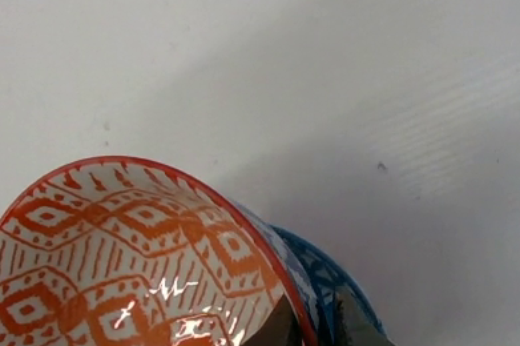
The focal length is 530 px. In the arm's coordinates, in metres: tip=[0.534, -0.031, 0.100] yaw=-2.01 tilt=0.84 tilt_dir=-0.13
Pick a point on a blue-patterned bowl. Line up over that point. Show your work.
Blue-patterned bowl: pixel (327, 276)
Going straight down, the gripper lands at: (383, 249)
Gap right in the picture ≈ -0.007 m
Gap up in the picture ≈ -0.002 m
Picture right, in the arm's axes = (cos(yaw), sin(yaw)) = (cos(-2.01), sin(-2.01)) = (-0.425, -0.905)
Picture up, in the arm's axes = (-sin(yaw), cos(yaw)) = (0.905, -0.425)
Move = gap right × picture right + gap up × picture up = -0.007 × (-0.425, -0.905) + (-0.002) × (0.905, -0.425) = (0.001, 0.007) m
Goal = tip + move = (0.534, -0.031) + (0.001, 0.007) = (0.535, -0.024) m
Length of the move = √(0.001² + 0.007²) = 0.007 m
Lined up before the move (within 0.02 m)? 0.007 < 0.02, so yes
